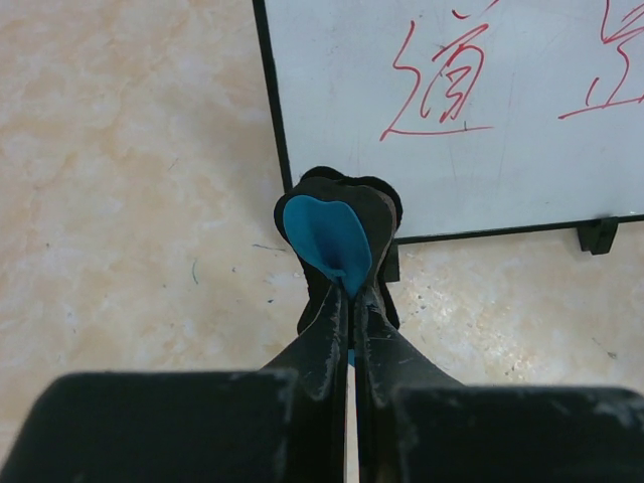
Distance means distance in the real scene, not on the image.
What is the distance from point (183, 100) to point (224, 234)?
0.12 metres

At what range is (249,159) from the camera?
341mm

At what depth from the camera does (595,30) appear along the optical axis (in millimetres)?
212

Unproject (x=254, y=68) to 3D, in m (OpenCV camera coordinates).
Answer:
(-0.055, -0.142, 0.363)

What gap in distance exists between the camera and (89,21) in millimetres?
377

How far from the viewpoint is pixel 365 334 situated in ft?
0.33

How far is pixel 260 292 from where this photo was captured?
31.4 cm

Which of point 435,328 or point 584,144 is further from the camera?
point 435,328

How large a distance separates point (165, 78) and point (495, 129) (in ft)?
0.86

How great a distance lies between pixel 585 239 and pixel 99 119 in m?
0.39

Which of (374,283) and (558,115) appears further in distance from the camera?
(558,115)

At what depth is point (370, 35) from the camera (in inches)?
8.34

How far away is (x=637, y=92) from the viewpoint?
23.3 centimetres

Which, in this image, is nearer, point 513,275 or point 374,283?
point 374,283

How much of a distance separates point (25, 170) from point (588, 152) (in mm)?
398

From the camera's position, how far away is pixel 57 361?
0.30 metres

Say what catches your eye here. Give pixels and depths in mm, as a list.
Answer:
- eraser (327, 236): 122 mm

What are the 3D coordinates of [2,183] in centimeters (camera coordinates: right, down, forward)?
(-23.8, -4.3, 33.9)
